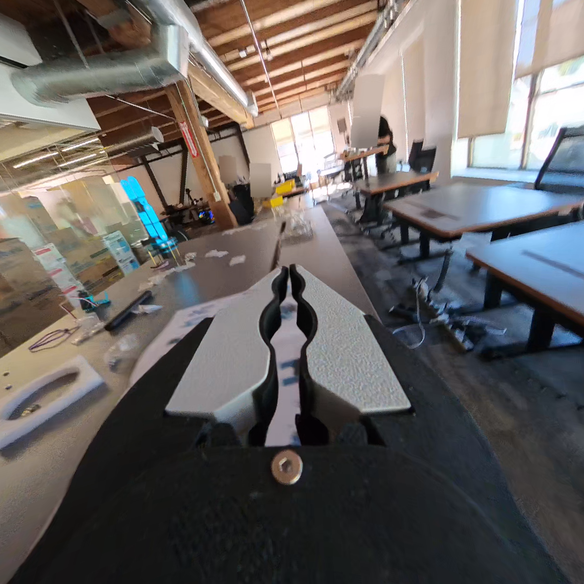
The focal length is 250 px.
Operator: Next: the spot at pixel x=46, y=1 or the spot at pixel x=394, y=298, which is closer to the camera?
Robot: The spot at pixel x=394, y=298.
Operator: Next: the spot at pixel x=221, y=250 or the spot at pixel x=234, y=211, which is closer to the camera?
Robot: The spot at pixel x=221, y=250.
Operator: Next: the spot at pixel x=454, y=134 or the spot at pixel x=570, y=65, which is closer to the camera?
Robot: The spot at pixel x=570, y=65.
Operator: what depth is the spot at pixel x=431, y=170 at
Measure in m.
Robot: 3.07 m.
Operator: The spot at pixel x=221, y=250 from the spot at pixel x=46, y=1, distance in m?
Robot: 4.14 m.
